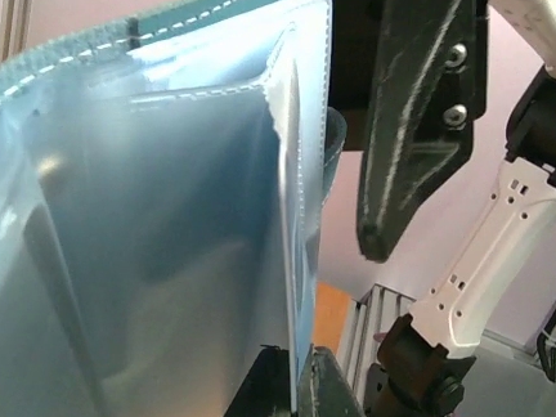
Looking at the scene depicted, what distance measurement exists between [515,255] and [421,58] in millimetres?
367

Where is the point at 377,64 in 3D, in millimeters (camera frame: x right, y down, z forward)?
(26, -37, 128)

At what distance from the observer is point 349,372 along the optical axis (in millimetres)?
651

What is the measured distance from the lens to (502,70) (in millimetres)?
690

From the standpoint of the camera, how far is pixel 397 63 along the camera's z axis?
4.94 inches

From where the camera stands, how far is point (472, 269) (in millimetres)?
459

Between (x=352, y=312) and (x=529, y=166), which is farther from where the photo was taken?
(x=352, y=312)

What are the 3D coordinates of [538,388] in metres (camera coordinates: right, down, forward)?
(0.386, 0.266, 0.738)

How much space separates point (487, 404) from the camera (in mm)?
669

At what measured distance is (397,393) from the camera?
523 millimetres

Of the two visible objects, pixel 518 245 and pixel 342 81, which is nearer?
pixel 342 81

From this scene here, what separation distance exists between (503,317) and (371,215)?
800mm

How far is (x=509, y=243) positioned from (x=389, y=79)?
363 mm

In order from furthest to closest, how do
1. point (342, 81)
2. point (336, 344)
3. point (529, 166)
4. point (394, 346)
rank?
point (336, 344) → point (394, 346) → point (529, 166) → point (342, 81)

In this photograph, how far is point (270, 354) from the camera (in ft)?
0.281

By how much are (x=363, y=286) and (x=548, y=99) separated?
50.5 centimetres

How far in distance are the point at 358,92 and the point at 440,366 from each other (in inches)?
14.81

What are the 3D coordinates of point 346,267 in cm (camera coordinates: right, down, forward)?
(11.7, 9.9, 85.4)

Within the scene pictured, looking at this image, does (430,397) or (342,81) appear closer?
(342,81)

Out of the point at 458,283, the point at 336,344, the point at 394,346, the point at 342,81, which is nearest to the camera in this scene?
the point at 342,81

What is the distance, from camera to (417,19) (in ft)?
0.424

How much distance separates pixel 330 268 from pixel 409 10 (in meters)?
0.748

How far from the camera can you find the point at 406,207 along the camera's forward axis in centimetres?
12.8
